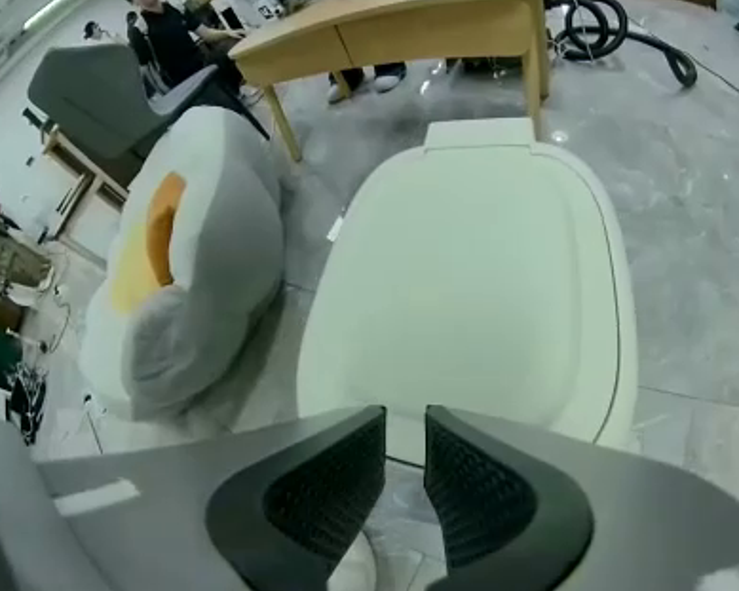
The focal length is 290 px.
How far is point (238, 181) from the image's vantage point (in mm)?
485

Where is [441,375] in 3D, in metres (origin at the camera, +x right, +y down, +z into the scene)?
(0.039, 0.045, 0.153)

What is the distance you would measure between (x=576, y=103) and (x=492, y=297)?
98.9 centimetres

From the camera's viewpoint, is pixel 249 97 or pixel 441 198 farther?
pixel 249 97

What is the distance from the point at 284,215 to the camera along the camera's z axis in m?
0.92

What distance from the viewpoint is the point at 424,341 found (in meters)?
0.16

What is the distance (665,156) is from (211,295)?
1147 mm

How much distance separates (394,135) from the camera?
0.89 meters

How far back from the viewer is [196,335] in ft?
1.63

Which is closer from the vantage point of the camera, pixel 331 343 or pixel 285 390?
pixel 331 343

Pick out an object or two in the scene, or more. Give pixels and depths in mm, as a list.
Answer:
- low wooden bench [409, 8]: 377 mm

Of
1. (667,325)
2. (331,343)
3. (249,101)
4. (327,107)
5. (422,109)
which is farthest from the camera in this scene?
(249,101)

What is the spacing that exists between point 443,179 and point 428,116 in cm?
85.0

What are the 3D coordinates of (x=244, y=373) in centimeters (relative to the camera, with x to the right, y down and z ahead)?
(-32.4, 20.1, 71.5)

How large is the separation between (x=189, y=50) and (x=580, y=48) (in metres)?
2.19

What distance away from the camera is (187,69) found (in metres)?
1.40

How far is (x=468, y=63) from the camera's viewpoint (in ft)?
3.06

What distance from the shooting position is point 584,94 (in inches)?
26.30
